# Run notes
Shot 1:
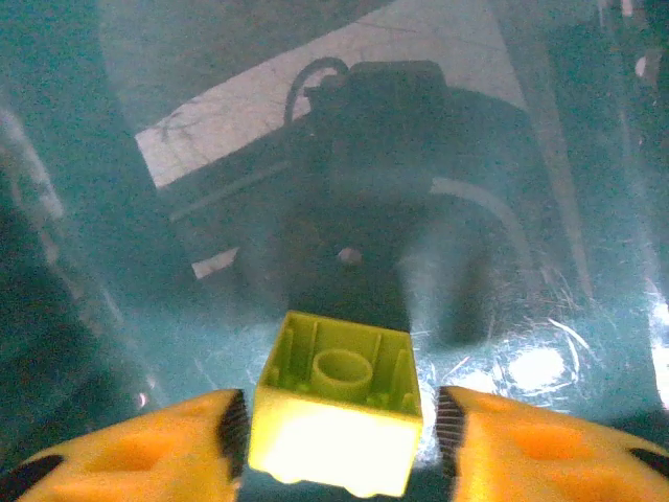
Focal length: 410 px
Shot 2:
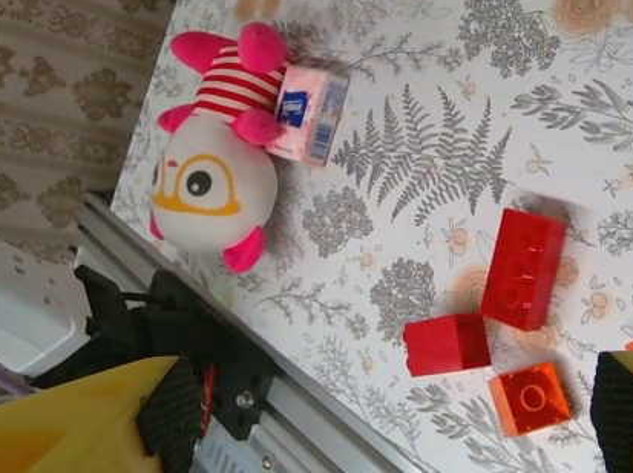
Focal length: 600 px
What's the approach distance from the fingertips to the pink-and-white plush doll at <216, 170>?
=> 34.8 cm
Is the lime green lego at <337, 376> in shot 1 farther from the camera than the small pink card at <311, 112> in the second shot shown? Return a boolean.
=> false
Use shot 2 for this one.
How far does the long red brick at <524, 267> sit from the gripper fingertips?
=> 25.4 cm
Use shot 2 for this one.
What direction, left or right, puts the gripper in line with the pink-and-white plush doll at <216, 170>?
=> left
